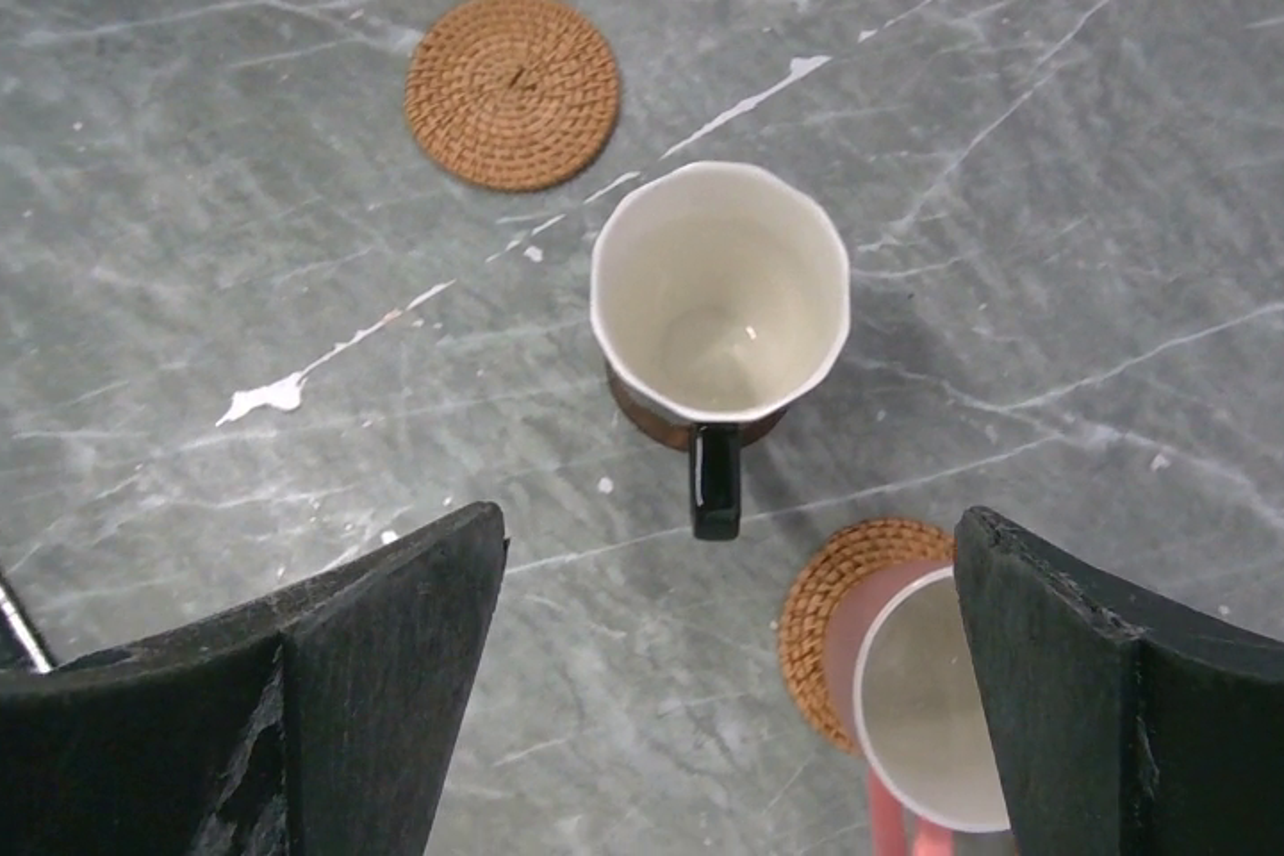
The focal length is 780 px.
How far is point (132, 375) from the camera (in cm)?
33.2
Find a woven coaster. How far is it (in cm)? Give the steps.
Pixel: (509, 106)
Edge pixels: (405, 95), (617, 95)
Apparent span = 617 - 405 = 212 px
Physical span ~ 9.8 cm
Distance = focal length * physical span / apparent span = 780 * 9.8 / 212 = 36.1 cm
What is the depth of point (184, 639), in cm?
8.2
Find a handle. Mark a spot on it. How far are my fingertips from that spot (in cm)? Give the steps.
Where the fingertips would meet: pixel (727, 522), depth ~ 14.9 cm
Handle: pixel (714, 437), depth ~ 24.7 cm
Forward = object depth - fingertip depth = 24.7 - 14.9 = 9.8 cm
Right of the fingertips ~ -0.8 cm
Down from the fingertips ~ -1.4 cm
Straight-line distance = sqrt(forward**2 + right**2 + down**2) = sqrt(9.8**2 + (-0.8)**2 + (-1.4)**2) = 9.9 cm
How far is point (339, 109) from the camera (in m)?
0.357
